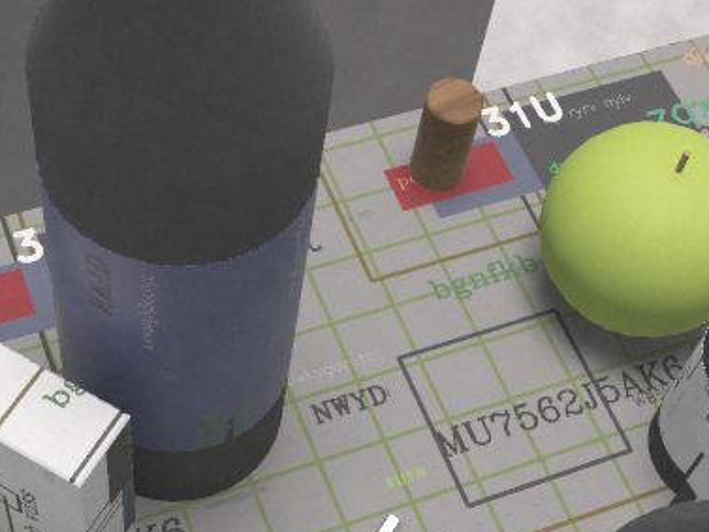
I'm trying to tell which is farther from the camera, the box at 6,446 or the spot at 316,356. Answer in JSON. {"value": "spot at 316,356"}
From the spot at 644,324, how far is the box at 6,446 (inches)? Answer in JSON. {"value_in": 9.1}
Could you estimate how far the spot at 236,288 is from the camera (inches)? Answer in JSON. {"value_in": 15.2}
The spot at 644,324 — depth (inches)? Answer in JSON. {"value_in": 20.3}
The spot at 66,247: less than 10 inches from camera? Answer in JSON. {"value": false}
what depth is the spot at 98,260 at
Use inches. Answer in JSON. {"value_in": 14.8}
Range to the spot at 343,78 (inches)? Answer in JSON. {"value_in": 39.7}
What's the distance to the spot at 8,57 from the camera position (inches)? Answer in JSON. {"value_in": 33.6}
